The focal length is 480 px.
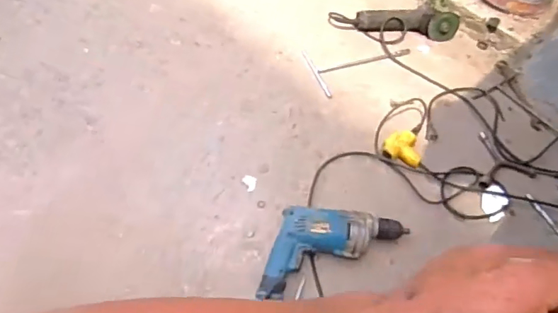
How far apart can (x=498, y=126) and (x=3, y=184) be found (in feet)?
3.732

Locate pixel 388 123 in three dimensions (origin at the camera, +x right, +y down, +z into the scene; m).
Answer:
(0.274, -0.081, 1.158)

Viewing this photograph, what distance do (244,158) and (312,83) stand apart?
29.6cm

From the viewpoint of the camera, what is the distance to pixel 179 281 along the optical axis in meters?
0.927

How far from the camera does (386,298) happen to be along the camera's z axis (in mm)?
276

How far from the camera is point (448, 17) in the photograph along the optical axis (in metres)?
1.350

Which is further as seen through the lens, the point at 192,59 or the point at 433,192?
the point at 192,59

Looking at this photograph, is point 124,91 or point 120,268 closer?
point 120,268

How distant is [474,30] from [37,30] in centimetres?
127.2

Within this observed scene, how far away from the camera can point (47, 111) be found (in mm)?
1160

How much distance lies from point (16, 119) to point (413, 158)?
0.913 meters

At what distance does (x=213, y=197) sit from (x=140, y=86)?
0.370 m

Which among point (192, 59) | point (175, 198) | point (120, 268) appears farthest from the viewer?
point (192, 59)

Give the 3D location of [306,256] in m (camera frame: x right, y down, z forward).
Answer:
(0.057, 0.190, 0.935)

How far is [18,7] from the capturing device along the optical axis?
4.480 feet

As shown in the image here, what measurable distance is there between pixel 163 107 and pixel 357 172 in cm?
47.8

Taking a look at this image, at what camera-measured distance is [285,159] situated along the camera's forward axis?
107.8 centimetres

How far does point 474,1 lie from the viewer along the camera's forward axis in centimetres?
151.0

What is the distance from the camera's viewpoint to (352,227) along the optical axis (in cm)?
90.1

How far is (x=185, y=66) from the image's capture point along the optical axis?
4.018ft

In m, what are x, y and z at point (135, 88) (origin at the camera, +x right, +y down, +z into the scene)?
(-0.345, -0.168, 1.183)

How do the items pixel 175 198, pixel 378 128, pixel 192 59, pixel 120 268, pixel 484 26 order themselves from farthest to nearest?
pixel 484 26, pixel 192 59, pixel 378 128, pixel 175 198, pixel 120 268

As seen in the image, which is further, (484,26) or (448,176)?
(484,26)
